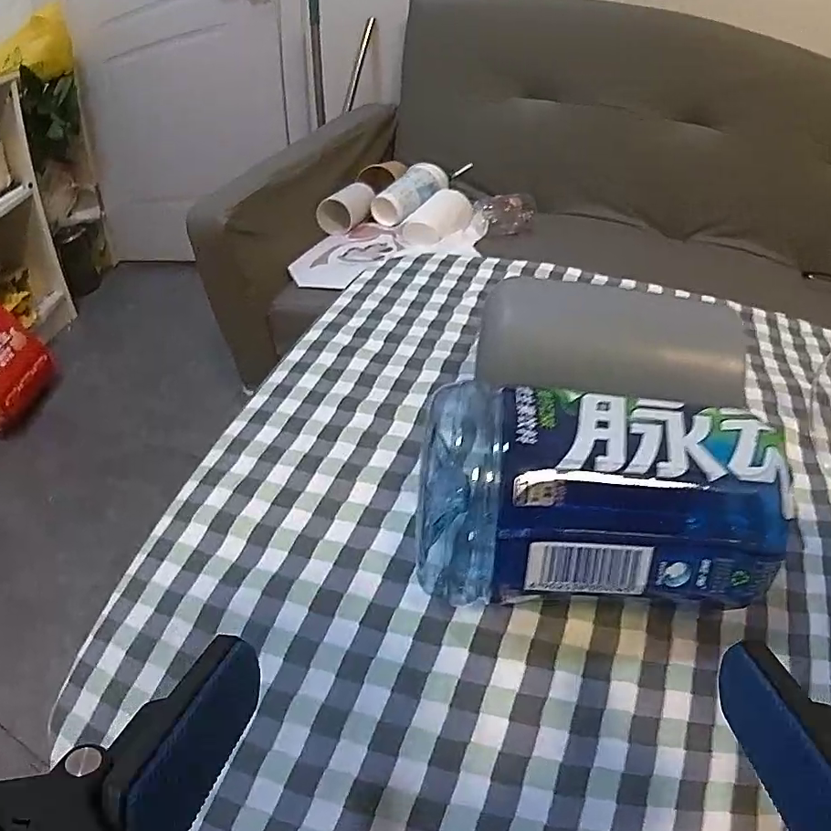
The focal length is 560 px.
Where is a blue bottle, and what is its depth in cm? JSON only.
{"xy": [541, 489], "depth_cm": 14.5}
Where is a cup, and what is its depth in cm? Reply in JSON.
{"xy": [343, 209], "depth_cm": 86.3}
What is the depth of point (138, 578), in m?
0.186
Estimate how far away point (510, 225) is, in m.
0.870
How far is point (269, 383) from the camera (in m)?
0.268
